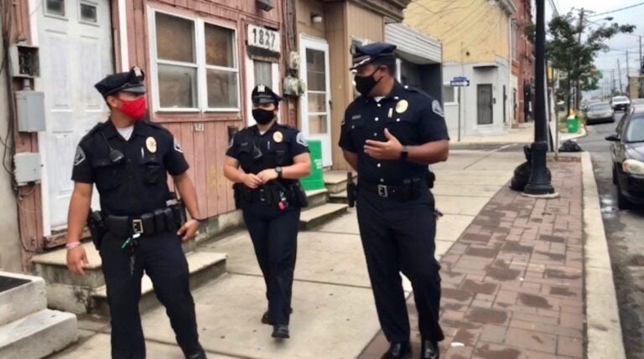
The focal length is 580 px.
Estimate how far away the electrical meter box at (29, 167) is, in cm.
467.2
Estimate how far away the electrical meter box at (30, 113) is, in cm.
462.9
